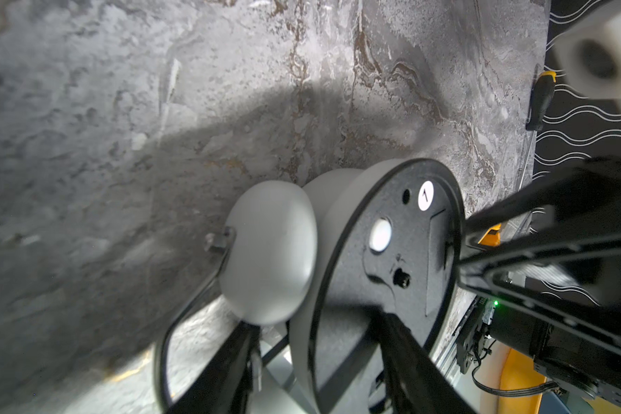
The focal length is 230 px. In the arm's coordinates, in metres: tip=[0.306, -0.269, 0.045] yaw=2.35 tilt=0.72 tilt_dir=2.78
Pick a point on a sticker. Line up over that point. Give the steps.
Sticker: pixel (426, 196)
Spot straight below the gripper: (321, 329)
Offset right in the picture ≈ 0.045 m
Offset up in the picture ≈ 0.050 m
Picture right, in the arm's axes = (cos(yaw), sin(yaw)) = (cos(2.35), sin(2.35)) = (-0.703, 0.711)
Picture up, in the arm's axes = (-sin(yaw), cos(yaw)) = (-0.711, -0.703)
Move = offset right × picture right + offset up × picture up = 0.045 × (-0.703, 0.711) + 0.050 × (-0.711, -0.703) = (-0.067, -0.003) m
New position = tip + move = (0.306, -0.269) + (-0.067, -0.003) = (0.239, -0.272) m
Distance to move = √((-0.067)² + (-0.003)²) = 0.067 m
Lined up before moving (within 0.02 m)? 0.067 ≥ 0.02, so no
